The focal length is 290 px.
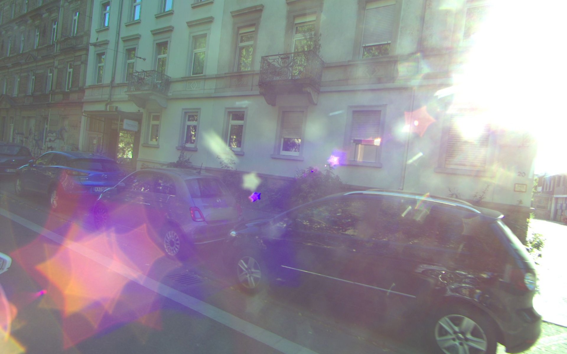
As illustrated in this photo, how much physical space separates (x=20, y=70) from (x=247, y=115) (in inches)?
1026

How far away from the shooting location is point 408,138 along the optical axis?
359 inches

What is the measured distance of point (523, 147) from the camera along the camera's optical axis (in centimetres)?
766

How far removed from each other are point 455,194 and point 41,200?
1222 centimetres

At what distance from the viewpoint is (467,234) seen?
299 centimetres

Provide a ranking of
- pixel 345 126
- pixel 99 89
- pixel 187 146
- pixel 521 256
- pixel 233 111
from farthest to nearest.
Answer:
pixel 99 89
pixel 187 146
pixel 233 111
pixel 345 126
pixel 521 256

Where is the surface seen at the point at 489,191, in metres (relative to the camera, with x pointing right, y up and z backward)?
(5.56, -0.16, -7.92)

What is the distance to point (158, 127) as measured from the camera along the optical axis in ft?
57.5

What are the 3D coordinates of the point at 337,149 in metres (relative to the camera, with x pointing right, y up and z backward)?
(1.87, 1.23, -10.43)

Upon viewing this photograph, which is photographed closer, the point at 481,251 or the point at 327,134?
the point at 481,251

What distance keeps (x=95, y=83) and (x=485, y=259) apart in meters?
22.8

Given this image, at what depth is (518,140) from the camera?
304 inches

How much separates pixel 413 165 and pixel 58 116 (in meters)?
24.1

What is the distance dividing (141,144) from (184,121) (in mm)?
3570

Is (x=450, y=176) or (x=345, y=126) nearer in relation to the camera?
(x=450, y=176)

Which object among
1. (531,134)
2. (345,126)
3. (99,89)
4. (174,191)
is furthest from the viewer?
(99,89)

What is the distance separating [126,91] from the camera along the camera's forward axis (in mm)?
17225

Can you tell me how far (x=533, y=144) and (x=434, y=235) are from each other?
6443 millimetres

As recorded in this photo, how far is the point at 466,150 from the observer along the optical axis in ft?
27.7

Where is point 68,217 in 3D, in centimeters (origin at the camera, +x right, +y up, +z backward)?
(-534, -78, -720)

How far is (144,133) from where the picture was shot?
53.2 feet

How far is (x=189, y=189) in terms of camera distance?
5.26 m

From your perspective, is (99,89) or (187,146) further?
(99,89)
